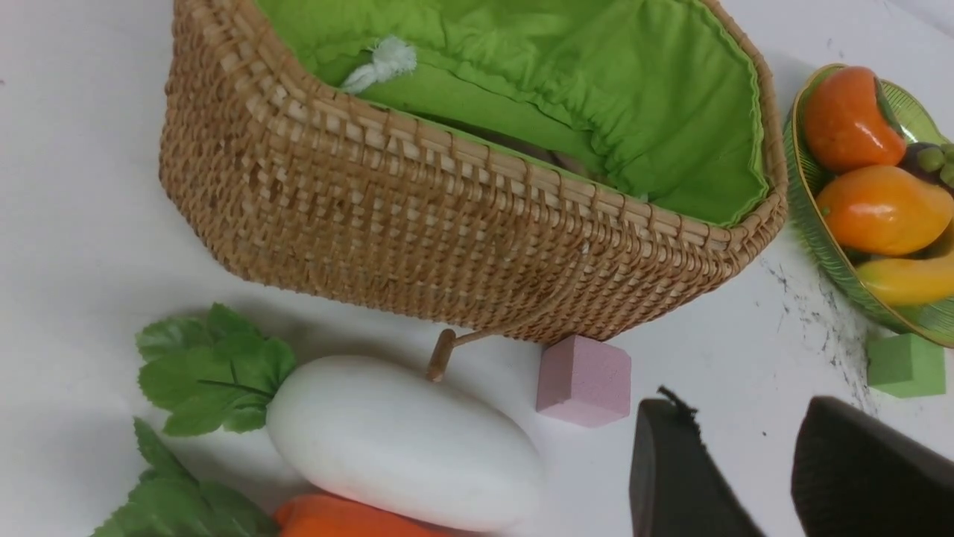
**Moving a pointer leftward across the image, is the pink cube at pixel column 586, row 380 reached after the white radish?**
No.

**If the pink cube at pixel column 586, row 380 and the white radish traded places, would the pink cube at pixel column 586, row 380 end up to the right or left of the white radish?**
Left.

